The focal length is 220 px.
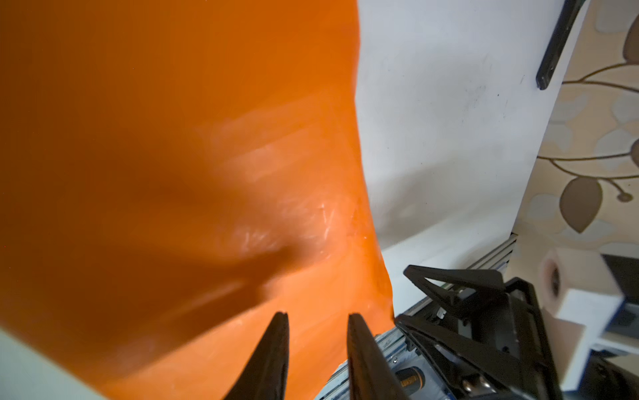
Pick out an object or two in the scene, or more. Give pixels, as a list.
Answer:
- paper (173, 139)

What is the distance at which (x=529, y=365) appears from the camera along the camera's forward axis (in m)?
0.160

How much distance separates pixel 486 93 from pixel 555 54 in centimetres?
15.7

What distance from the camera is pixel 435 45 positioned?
0.685 ft

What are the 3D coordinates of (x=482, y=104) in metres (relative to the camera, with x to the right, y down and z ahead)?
(0.208, -0.113, 0.283)

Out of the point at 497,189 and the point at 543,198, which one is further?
the point at 543,198

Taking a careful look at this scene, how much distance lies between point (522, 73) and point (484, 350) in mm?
347

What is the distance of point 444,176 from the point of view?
0.950ft

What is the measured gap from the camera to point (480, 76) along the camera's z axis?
263mm

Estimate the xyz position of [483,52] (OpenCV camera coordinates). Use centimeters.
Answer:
(18.6, -15.6, 25.2)

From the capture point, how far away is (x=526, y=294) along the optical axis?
208mm

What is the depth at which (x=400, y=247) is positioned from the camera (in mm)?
286

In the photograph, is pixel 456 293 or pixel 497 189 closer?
pixel 456 293

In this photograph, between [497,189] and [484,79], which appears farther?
[497,189]

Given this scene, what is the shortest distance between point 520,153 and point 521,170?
0.166 feet

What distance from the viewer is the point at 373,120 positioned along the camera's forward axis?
195 millimetres

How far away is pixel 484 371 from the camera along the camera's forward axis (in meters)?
0.170

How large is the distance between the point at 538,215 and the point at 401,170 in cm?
51.5
